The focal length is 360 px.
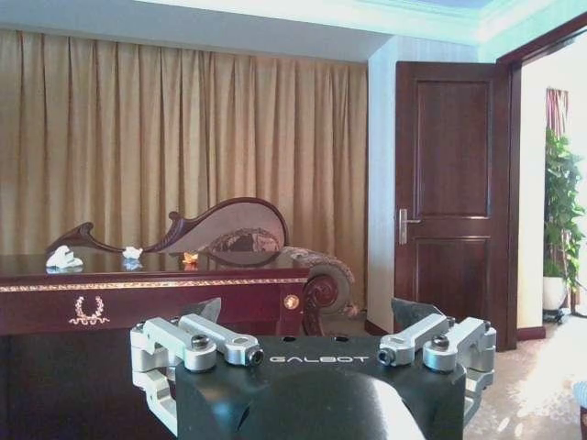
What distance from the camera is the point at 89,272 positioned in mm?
929

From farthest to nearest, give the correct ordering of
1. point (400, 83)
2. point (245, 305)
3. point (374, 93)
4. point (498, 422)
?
point (374, 93) → point (400, 83) → point (498, 422) → point (245, 305)

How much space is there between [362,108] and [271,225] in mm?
1595

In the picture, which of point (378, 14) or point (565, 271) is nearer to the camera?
point (378, 14)

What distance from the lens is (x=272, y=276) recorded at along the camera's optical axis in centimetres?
101.9

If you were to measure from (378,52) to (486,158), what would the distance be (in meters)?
1.156

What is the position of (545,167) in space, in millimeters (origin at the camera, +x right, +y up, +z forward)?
(2142, 461, 2968)

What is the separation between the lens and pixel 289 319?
1033mm

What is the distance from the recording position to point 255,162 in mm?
3168

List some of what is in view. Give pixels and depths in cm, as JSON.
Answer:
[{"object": "paper wad", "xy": [63, 258], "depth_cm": 98.3}]

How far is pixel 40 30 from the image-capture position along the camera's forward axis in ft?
8.807

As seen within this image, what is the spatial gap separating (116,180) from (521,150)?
3153 mm

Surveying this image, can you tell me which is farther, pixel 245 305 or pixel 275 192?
pixel 275 192

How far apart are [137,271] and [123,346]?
256 mm

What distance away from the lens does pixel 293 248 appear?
7.894 ft

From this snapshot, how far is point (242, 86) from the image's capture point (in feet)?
10.272

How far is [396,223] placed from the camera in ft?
8.136

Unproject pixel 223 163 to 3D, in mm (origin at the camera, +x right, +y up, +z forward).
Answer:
(-568, 506, 3085)
